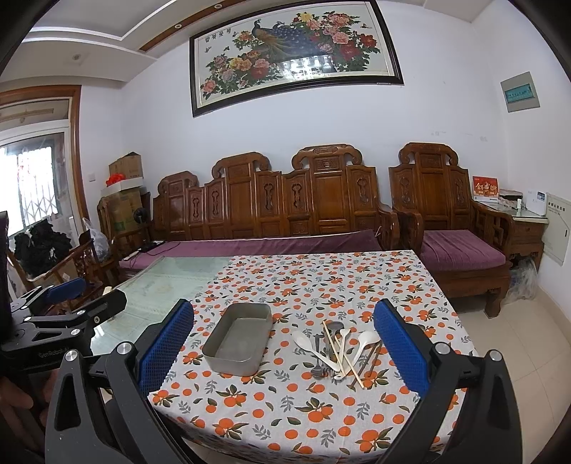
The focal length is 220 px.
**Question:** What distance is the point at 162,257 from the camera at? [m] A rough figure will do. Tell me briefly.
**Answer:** That's 1.2 m.

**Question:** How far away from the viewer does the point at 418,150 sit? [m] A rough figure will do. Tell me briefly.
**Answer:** 1.3 m.

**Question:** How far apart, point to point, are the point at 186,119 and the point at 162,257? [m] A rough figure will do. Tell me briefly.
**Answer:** Straight line: 1.4 m.

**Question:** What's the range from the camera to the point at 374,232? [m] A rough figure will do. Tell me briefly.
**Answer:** About 1.5 m.

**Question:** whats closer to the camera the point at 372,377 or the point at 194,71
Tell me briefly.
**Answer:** The point at 372,377 is closer.

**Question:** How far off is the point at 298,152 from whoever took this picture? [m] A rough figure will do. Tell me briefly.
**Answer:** I'd say 1.6 m.

